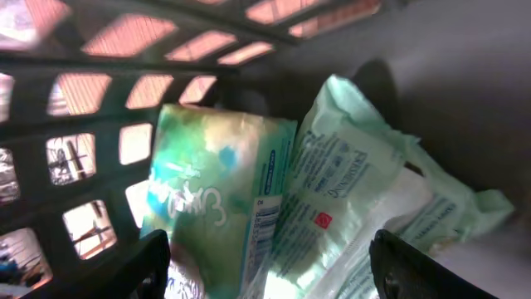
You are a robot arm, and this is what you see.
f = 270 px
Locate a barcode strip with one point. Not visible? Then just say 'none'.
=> (264, 228)
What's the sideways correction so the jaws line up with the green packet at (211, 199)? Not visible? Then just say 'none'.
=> left by 1.7 cm
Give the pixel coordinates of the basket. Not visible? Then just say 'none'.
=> (92, 109)
